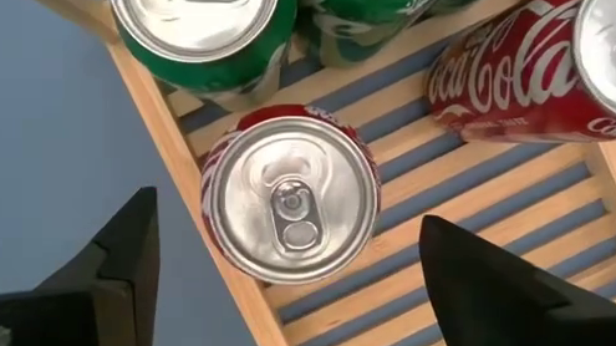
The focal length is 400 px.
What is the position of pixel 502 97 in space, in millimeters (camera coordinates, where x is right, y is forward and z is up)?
(76, 163, 30)

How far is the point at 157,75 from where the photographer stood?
0.13 metres

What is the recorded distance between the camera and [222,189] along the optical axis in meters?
0.12

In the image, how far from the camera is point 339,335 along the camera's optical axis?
0.25 m

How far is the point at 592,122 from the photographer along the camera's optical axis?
0.433 feet

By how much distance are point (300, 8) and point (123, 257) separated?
12.4cm

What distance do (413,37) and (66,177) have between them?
8.99 inches

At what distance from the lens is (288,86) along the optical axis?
0.785 ft

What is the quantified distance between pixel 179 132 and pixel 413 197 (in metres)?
0.14

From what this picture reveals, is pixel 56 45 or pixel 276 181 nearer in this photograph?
pixel 276 181

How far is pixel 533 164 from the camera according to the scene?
25.1 cm

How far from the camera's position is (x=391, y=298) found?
24.7cm

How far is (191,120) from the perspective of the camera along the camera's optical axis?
235mm

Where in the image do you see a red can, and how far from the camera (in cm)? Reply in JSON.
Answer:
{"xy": [288, 193], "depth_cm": 12.1}

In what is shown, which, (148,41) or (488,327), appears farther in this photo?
(148,41)

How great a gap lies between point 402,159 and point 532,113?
0.10 m

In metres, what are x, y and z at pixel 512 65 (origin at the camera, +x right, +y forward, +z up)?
(0.075, 0.152, 0.040)

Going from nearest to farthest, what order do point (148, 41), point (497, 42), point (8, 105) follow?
point (148, 41) < point (497, 42) < point (8, 105)
